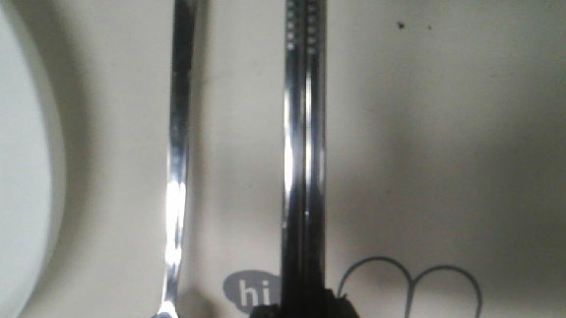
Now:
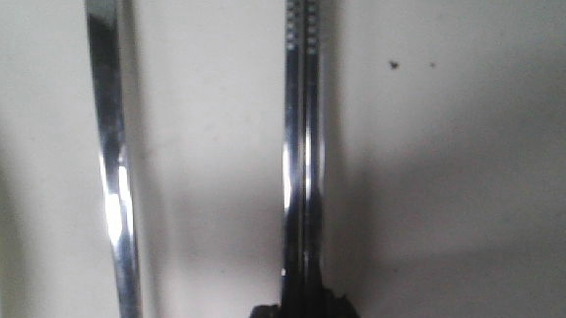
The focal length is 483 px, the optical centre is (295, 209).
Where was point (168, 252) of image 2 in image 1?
[209, 167]
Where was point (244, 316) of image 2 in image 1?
[264, 225]
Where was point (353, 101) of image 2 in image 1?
[368, 52]
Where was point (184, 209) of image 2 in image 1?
[226, 131]
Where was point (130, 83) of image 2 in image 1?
[197, 26]
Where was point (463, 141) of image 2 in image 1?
[448, 89]
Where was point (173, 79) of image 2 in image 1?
[231, 25]
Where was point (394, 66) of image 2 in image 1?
[400, 26]
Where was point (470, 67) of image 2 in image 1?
[457, 31]
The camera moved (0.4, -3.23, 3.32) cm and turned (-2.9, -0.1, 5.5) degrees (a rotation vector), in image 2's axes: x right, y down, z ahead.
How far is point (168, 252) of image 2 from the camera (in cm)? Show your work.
In image 1: (209, 167)
Lens distortion: small
With the camera's turn undone = (209, 167) rotated by (2.9, 0.1, -5.5) degrees = (205, 151)
Parallax in y = 151 − 252 = -101 px
Pixels from centre = 151 − 209 = -58 px
Depth = (focal length × move down − pixels from centre × move ahead) / parallax = (483 × (-3.23) − (-58) × 3.32) / (-101) = (-1560.09 − (-192.56)) / (-101) = -1367.53 / (-101) = 13.5 cm
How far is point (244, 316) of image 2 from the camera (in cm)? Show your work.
In image 1: (264, 225)
Lens distortion: small
With the camera's turn undone = (264, 225) rotated by (2.9, 0.1, -5.5) degrees = (265, 203)
Parallax in y = 203 − 316 = -113 px
Pixels from centre = 203 − 209 = -6 px
Depth = (focal length × move down − pixels from centre × move ahead) / parallax = (483 × (-3.23) − (-6) × 3.32) / (-113) = (-1560.09 − (-19.92)) / (-113) = -1540.17 / (-113) = 13.6 cm
